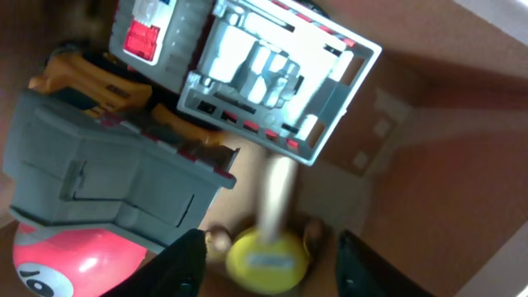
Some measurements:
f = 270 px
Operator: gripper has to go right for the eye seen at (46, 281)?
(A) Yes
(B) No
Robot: (B) No
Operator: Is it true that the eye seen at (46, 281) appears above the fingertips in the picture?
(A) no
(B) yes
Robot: (A) no
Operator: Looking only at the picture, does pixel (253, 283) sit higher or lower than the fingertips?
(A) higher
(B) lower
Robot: (B) lower
